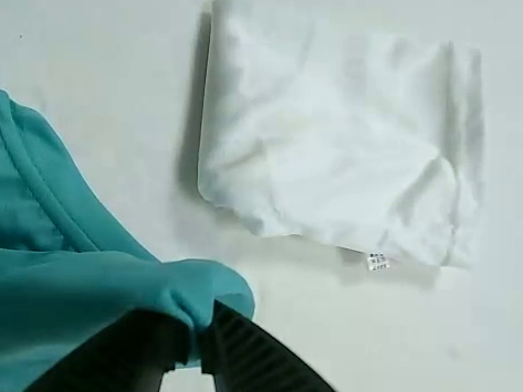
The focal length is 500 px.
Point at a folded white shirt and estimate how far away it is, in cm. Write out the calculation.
Position in the image: (338, 159)
Edges: (203, 108), (482, 157)
Size in pixels = sqrt((482 - 203)**2 + (157 - 108)**2) = 283 px
Physical size ~ 15.5 cm
Distance = focal length * physical size / size in pixels = 500 * 15.5 / 283 = 27.4 cm
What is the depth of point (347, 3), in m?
0.310
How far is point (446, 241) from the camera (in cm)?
25.9
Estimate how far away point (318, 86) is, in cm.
26.7
